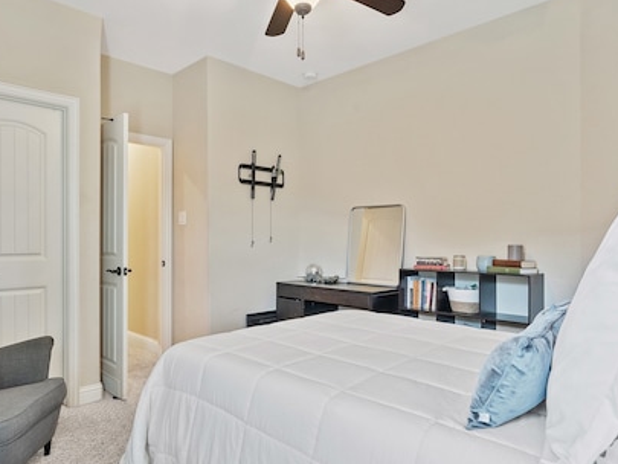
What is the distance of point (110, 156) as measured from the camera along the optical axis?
3.12 m

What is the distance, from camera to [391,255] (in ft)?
12.7

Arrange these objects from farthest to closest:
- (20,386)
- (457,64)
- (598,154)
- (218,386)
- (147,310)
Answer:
(147,310)
(457,64)
(598,154)
(20,386)
(218,386)

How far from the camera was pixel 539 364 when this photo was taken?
3.57ft

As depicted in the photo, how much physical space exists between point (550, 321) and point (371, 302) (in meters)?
2.25

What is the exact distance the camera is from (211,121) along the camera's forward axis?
148 inches

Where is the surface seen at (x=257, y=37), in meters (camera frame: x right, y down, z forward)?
(-0.43, -1.57, 3.44)

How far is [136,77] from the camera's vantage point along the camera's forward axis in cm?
377

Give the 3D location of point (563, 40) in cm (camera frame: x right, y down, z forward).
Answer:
(168, -127, 304)

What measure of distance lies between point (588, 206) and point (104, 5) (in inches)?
137

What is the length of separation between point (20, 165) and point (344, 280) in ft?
9.32

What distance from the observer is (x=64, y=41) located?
2838 millimetres

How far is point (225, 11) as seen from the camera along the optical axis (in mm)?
3019

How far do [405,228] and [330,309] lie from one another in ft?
3.24

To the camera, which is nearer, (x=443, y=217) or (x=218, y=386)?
(x=218, y=386)

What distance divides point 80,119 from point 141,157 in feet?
5.00

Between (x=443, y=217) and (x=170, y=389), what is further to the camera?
(x=443, y=217)

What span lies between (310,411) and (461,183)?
8.99ft

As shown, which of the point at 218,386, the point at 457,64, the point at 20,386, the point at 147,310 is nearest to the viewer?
the point at 218,386

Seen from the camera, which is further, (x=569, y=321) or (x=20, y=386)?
(x=20, y=386)

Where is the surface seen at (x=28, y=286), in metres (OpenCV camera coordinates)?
(-1.89, 0.36, 2.68)

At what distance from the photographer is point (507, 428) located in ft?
3.46

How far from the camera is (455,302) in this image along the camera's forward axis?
323 centimetres
